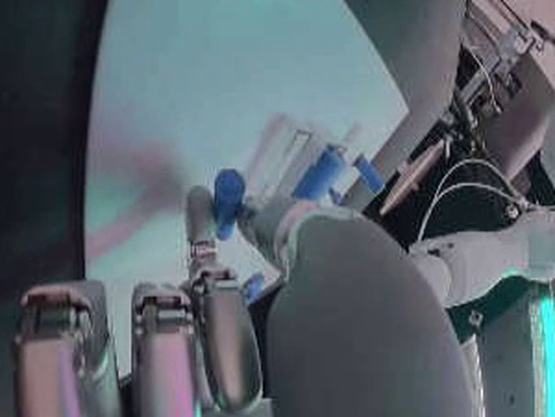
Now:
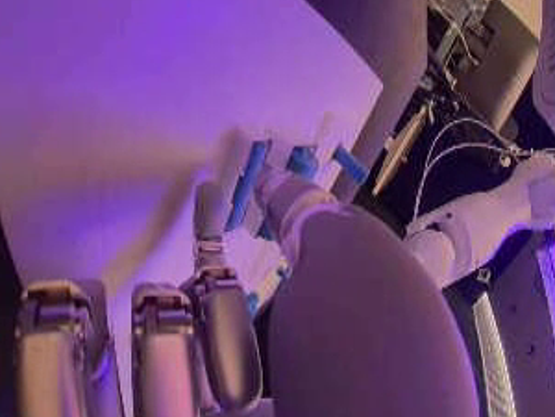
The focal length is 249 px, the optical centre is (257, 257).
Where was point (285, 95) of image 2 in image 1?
[327, 98]
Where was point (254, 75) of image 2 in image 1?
[307, 73]
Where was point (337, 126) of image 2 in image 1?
[363, 137]
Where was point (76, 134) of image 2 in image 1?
[165, 78]
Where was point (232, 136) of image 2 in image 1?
[279, 120]
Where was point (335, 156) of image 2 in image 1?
[356, 164]
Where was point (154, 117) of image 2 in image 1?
[226, 85]
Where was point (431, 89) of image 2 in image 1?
[452, 125]
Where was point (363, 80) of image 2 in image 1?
[392, 101]
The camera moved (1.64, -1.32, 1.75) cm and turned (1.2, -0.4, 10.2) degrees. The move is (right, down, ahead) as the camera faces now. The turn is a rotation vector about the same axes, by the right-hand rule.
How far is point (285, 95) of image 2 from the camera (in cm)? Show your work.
Same point in image 1: (327, 98)
Lens distortion: too large to triangulate
Estimated depth: about 14.5 cm
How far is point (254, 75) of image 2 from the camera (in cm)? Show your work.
Same point in image 1: (307, 73)
Lens distortion: too large to triangulate
Estimated depth: about 11.4 cm
